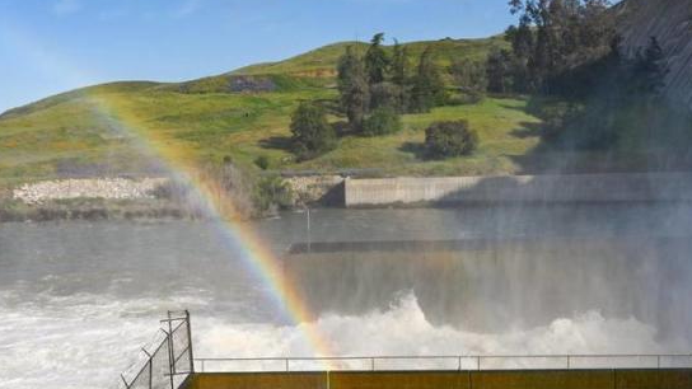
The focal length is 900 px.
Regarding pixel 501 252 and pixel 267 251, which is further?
pixel 267 251

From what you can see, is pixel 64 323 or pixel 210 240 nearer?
pixel 64 323

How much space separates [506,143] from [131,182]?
27.4 m

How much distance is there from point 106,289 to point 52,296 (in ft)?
6.35

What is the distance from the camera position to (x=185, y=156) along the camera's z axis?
70689 millimetres

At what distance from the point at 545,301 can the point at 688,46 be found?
4197 cm

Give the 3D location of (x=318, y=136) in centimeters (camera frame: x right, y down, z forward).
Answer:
(-215, -454, 7055)

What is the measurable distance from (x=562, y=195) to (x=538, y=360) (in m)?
33.5

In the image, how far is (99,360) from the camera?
896 inches

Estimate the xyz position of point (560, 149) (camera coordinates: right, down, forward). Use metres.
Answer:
(14.87, -3.15, 63.13)

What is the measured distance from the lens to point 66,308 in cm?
2883

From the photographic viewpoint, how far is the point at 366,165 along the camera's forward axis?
6578 centimetres

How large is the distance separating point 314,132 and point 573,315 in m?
48.5

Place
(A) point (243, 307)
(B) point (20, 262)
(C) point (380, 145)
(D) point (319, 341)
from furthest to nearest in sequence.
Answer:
(C) point (380, 145)
(B) point (20, 262)
(A) point (243, 307)
(D) point (319, 341)

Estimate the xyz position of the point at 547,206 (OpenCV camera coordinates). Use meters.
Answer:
(11.64, 0.68, 52.63)

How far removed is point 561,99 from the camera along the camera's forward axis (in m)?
77.5

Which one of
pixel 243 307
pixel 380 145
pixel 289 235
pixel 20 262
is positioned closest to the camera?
pixel 243 307

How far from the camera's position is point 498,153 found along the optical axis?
64.4 m

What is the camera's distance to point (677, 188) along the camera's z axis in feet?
165

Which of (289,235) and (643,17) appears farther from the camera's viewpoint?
(643,17)

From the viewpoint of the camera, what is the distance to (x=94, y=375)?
70.7 ft

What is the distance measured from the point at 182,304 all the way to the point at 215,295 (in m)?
1.64

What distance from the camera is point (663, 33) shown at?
6705cm
